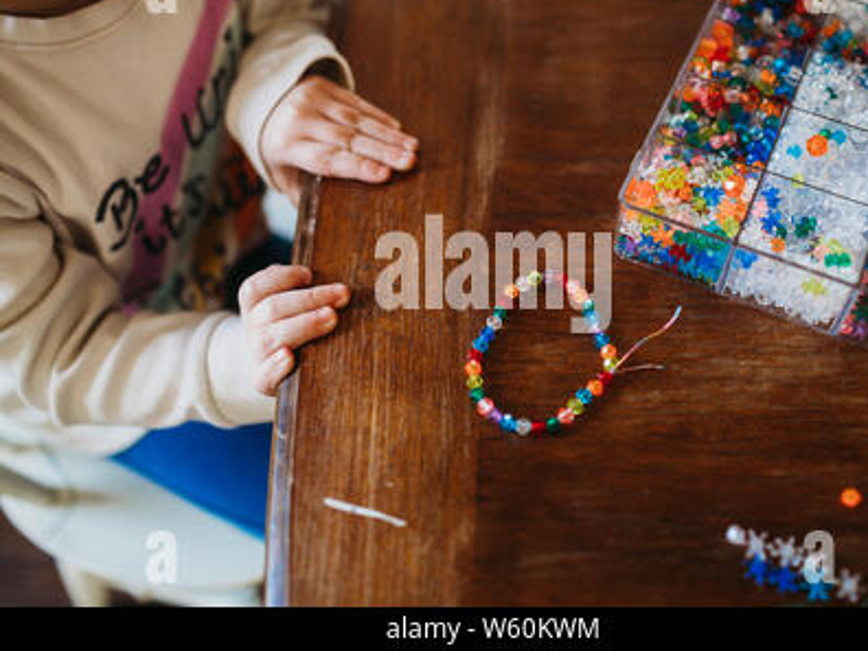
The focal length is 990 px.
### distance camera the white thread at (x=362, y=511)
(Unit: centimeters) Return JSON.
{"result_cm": 35.8}

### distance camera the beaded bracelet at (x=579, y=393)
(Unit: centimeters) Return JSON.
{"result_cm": 37.8}

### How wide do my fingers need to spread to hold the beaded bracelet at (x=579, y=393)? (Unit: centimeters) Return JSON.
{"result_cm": 5.6}

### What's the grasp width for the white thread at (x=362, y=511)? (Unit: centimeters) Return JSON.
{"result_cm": 0.4}

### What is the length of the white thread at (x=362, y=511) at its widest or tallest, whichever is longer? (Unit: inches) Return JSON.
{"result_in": 1.2}

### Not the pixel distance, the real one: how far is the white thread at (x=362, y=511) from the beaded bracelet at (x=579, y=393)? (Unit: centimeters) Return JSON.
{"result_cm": 9.2}

